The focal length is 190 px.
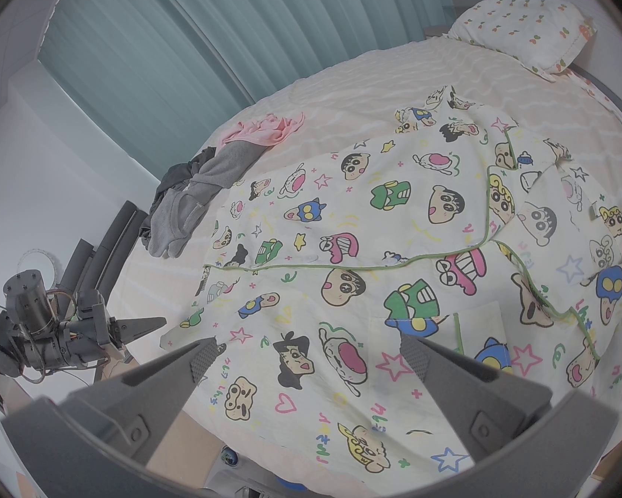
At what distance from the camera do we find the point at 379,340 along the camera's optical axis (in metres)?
0.15

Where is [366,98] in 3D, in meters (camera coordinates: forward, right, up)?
(0.393, 0.142, 0.373)

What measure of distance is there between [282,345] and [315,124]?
0.47m

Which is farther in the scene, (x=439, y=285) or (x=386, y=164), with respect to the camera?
(x=386, y=164)

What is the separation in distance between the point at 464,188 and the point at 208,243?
16.96 inches

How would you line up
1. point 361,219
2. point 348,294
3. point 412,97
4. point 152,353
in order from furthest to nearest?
point 412,97
point 152,353
point 361,219
point 348,294

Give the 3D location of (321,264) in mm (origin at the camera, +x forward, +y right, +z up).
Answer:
(202, 11, -16)

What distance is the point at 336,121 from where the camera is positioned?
1.225 ft

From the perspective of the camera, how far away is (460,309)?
0.13 metres

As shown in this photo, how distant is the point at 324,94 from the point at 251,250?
58.5cm

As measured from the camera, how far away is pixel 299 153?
1.215 ft

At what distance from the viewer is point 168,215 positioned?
0.41 m

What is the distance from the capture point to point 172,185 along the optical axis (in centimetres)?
58.3

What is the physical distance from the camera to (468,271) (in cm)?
13.6

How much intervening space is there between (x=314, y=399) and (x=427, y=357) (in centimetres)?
12.3

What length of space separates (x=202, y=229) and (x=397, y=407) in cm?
47.9

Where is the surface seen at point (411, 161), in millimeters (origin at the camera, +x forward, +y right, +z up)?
(220, 131, 111)

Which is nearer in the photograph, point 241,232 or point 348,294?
point 348,294

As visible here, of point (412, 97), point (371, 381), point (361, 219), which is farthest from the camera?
point (412, 97)

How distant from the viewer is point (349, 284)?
7.11 inches

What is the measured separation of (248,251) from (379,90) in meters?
0.50

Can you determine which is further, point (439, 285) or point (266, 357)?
point (266, 357)

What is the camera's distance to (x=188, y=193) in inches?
17.48
